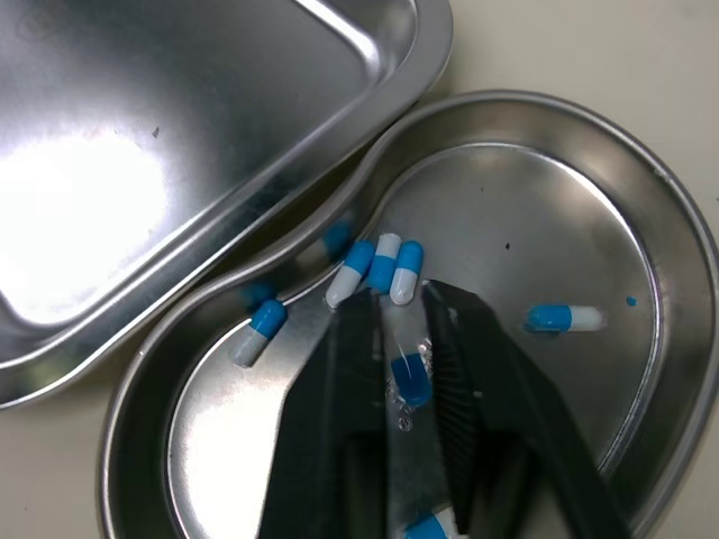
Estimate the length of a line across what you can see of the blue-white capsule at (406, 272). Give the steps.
Real span ≈ 2.0 cm
Opposite edges: (399, 305), (414, 241)
Span in pixels = sqrt((414 - 399)^2 + (305 - 241)^2) = 66 px
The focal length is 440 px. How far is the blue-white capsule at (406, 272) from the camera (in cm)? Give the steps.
Depth = focal length * real span / span in pixels = 440 * 2.0 / 66 = 13.3 cm
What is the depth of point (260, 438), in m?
0.121
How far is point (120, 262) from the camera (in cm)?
14.2
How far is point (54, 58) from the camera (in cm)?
17.5
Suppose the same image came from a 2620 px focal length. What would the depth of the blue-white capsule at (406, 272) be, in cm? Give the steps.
Depth = focal length * real span / span in pixels = 2620 * 2.0 / 66 = 79.4 cm
